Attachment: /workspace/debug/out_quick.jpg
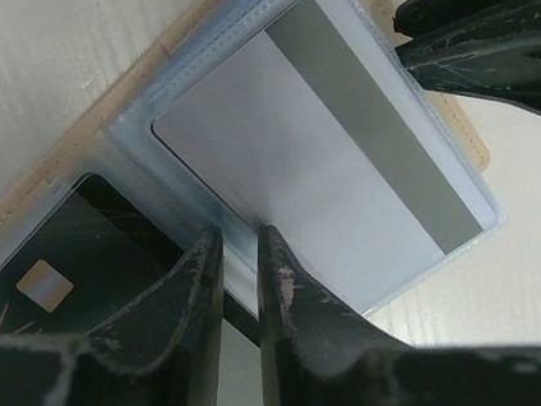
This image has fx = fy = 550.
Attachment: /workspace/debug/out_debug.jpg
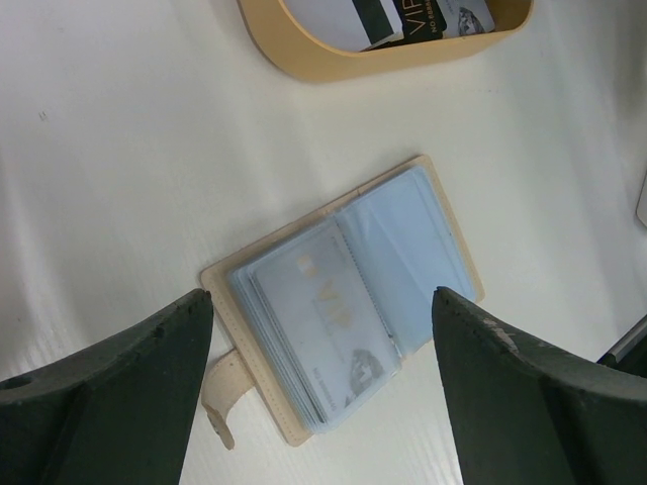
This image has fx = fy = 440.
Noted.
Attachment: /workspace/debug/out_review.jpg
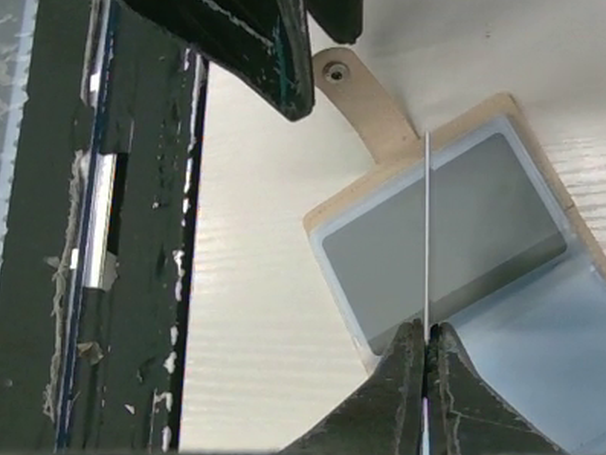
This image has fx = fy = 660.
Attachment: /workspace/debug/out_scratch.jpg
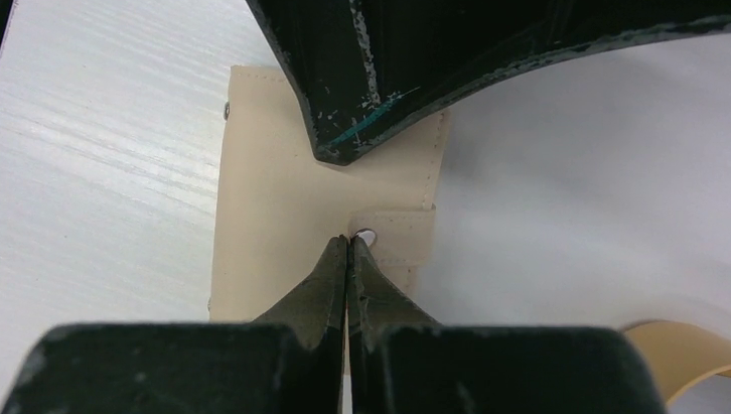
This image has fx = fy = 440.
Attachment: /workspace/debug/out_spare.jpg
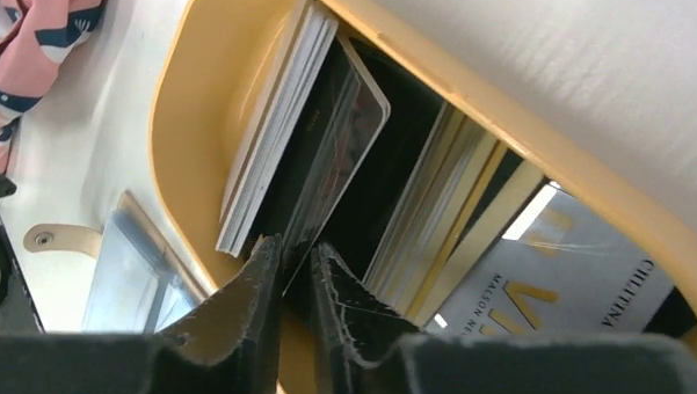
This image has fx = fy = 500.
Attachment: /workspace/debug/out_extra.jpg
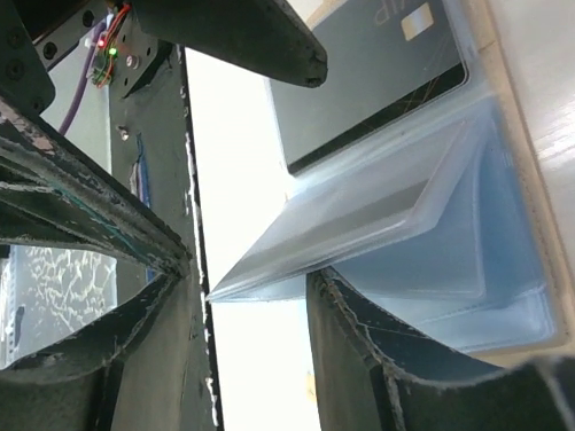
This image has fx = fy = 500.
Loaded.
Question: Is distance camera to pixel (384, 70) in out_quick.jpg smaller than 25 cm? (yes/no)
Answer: Yes.

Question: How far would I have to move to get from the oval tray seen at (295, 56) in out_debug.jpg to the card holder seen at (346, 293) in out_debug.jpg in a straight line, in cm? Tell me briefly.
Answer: About 12 cm apart.

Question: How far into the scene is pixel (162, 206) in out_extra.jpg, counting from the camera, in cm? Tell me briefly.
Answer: Looks like 32 cm.

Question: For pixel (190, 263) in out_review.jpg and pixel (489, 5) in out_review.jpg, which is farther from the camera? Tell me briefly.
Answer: Pixel (190, 263) in out_review.jpg.

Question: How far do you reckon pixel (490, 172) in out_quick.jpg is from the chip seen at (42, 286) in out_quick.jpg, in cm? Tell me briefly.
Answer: Roughly 15 cm in a straight line.

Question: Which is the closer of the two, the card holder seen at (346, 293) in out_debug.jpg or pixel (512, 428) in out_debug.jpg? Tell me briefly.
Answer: Pixel (512, 428) in out_debug.jpg, I think.

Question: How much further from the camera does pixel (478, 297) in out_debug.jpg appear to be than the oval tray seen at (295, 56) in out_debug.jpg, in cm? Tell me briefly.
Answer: Around 8 cm deeper.

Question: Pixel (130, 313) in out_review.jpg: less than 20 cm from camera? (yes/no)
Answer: No.

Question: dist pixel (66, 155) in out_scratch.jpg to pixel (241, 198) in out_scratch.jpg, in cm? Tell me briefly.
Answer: Around 7 cm.

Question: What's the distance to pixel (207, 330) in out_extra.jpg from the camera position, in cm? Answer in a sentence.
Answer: It's about 26 cm away.

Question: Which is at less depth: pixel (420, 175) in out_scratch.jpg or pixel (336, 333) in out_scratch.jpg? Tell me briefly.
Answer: Going with pixel (336, 333) in out_scratch.jpg.

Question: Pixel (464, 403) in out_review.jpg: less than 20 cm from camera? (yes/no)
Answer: Yes.

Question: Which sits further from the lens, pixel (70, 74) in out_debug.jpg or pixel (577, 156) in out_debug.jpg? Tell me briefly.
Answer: Looks like pixel (577, 156) in out_debug.jpg.

